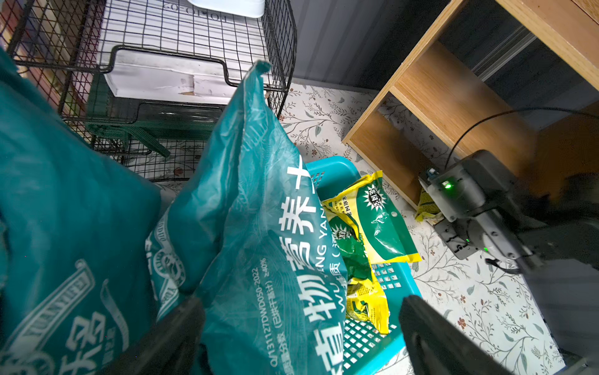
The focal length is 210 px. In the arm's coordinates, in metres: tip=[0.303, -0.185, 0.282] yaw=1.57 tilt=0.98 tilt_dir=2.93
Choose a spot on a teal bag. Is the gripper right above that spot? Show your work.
Teal bag: pixel (269, 322)
Where the gripper would land: (280, 305)
Error right in the picture ~ -0.006 m
Error up in the picture ~ -0.008 m
Picture right, in the arm's axes = (cos(yaw), sin(yaw)) = (cos(1.57), sin(1.57)) = (0.001, 1.000)
Picture up, in the arm's axes = (-sin(yaw), cos(yaw)) = (-1.000, 0.001)
Move = error right * picture right + error up * picture up = -0.006 * (0.001, 1.000) + (-0.008) * (-1.000, 0.001) = (0.008, -0.006) m
New position = tip + move = (0.303, -0.185) + (0.008, -0.006) = (0.311, -0.191) m
Distance to move = sqrt(0.008**2 + (-0.006)**2) = 0.010 m
Lined up (within 0.02 m)? 0.010 < 0.02, so yes
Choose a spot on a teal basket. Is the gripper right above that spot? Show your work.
Teal basket: pixel (371, 348)
Where the gripper would land: (280, 305)
Error right in the picture ~ 0.154 m
Error up in the picture ~ -0.047 m
Picture right, in the arm's axes = (cos(yaw), sin(yaw)) = (cos(1.57), sin(1.57)) = (0.001, 1.000)
Picture up, in the arm's axes = (-sin(yaw), cos(yaw)) = (-1.000, 0.001)
Move = error right * picture right + error up * picture up = 0.154 * (0.001, 1.000) + (-0.047) * (-1.000, 0.001) = (0.047, 0.154) m
New position = tip + move = (0.303, -0.185) + (0.047, 0.154) = (0.350, -0.031) m
Distance to move = sqrt(0.047**2 + 0.154**2) = 0.161 m
Lined up (within 0.02 m)? 0.161 >= 0.02, so no
